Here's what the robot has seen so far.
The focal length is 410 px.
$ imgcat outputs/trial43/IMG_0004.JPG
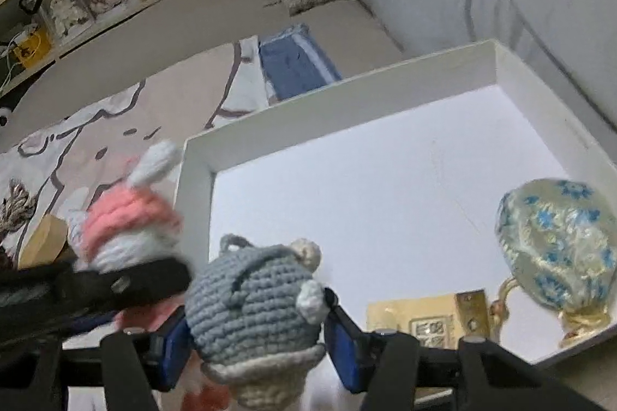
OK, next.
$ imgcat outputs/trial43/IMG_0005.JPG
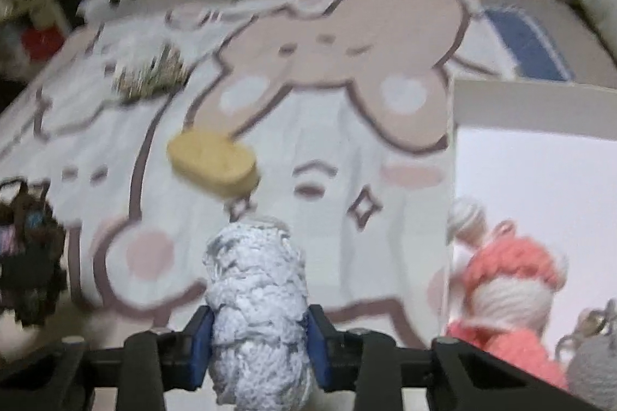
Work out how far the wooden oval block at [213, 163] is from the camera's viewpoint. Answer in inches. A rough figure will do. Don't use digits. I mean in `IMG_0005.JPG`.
thirteen inches
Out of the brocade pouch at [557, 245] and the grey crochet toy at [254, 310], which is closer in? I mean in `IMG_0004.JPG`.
the grey crochet toy
